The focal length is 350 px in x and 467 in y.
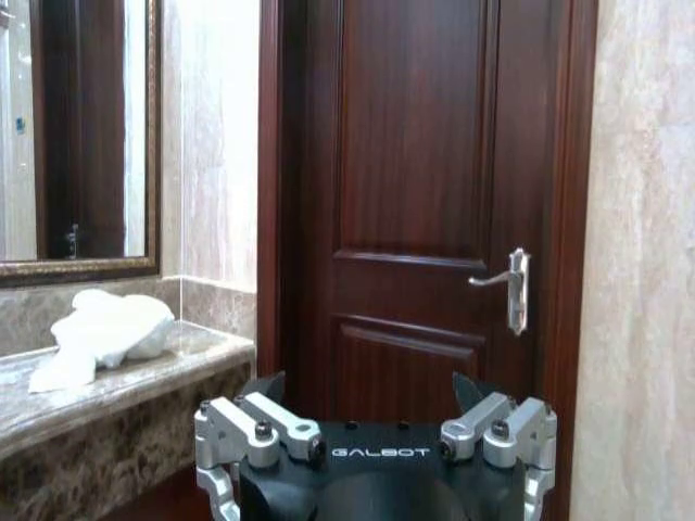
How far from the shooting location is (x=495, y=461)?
0.124m

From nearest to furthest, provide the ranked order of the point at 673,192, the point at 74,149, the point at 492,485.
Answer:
the point at 492,485
the point at 673,192
the point at 74,149

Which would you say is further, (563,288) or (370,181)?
(370,181)

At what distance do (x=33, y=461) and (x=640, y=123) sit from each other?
118.5 cm

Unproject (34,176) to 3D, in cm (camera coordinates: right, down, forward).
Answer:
(-159.4, -32.5, 176.5)

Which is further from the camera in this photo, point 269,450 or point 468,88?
point 468,88

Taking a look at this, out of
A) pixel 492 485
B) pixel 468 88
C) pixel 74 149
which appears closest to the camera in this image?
pixel 492 485

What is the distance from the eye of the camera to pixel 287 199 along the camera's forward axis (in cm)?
107.6

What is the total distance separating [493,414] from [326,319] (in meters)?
0.979

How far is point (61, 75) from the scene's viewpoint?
1822 mm

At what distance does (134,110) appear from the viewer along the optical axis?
1413mm

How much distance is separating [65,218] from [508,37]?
214.0cm

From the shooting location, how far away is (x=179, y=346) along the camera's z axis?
1.030m

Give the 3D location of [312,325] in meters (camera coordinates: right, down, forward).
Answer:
(-0.127, 0.147, 1.131)

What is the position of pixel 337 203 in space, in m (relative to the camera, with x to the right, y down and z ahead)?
(-0.045, -0.137, 1.076)

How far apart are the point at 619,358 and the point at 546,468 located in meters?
0.656

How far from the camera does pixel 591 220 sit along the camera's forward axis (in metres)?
0.673

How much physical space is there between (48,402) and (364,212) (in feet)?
2.591

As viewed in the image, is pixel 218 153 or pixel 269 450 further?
pixel 218 153

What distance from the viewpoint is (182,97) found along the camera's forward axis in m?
1.267

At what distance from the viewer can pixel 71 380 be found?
2.507 feet

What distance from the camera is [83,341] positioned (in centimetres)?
79.9

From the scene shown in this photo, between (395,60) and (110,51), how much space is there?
147.2cm
